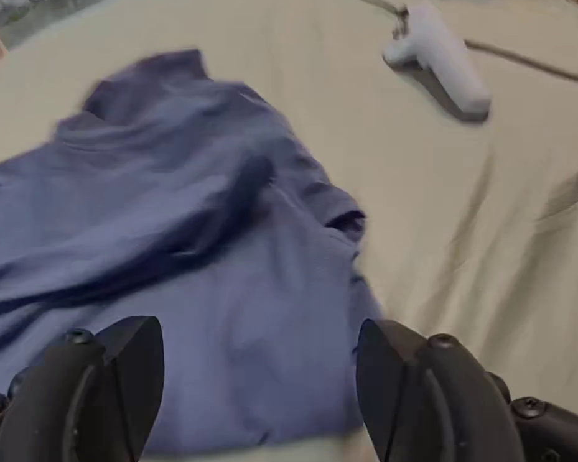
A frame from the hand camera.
point (54, 329) z distance from camera - 7.1 inches.
distance point (245, 189) to point (287, 209) - 1.0 inches.
distance from point (41, 34) to point (424, 269) - 38.8 inches.
3D distance between point (454, 198) and point (54, 329) - 9.9 inches.
point (316, 283) distance to camera - 7.2 inches.
point (424, 269) depth from viewpoint - 6.9 inches.
estimated depth of point (287, 209) - 8.0 inches.
point (41, 34) depth (from camera) - 25.7 inches.
